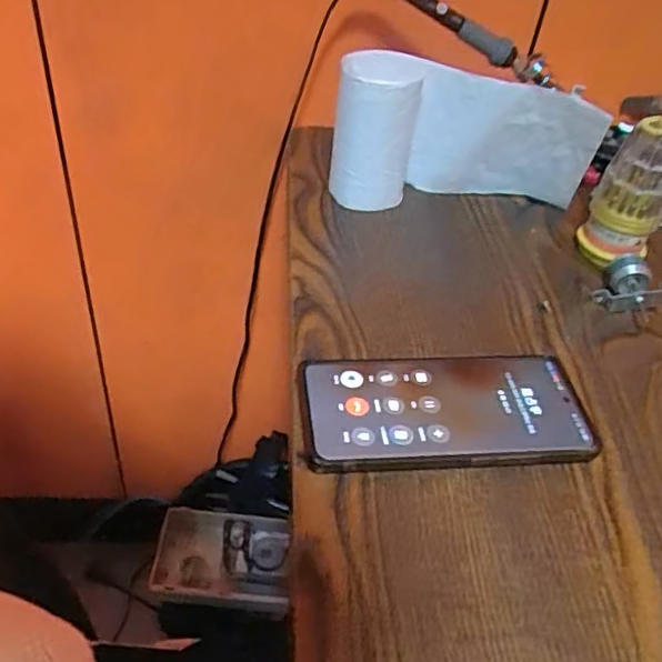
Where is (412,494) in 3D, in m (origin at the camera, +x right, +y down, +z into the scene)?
(0.041, 0.083, 0.334)

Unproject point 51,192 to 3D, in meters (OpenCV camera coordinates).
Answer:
(-0.329, -0.163, 0.774)

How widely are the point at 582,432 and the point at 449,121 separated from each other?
0.246 m

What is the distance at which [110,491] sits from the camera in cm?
101.0

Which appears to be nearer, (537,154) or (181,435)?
(537,154)

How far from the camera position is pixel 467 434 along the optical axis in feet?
1.148

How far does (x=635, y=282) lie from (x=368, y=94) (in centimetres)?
21.9

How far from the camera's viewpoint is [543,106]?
1.459 ft

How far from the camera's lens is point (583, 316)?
0.440m

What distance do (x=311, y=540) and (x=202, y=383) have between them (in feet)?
2.308

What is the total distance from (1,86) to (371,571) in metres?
0.632

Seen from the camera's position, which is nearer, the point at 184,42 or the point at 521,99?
the point at 521,99

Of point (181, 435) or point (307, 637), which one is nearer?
point (307, 637)

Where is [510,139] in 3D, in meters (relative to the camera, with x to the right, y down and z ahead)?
(0.129, -0.138, 0.472)

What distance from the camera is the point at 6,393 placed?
35.24 inches

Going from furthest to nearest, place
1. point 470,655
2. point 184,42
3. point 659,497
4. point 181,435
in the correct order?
point 181,435, point 184,42, point 659,497, point 470,655

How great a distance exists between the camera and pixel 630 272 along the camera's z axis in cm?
43.3

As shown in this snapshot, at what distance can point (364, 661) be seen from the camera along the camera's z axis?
0.906ft

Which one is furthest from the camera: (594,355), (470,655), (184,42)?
(184,42)

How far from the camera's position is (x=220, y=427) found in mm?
1031

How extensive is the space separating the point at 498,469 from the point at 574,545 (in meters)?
0.051

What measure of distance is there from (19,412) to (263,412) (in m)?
0.350

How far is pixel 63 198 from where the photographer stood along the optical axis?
0.781 m
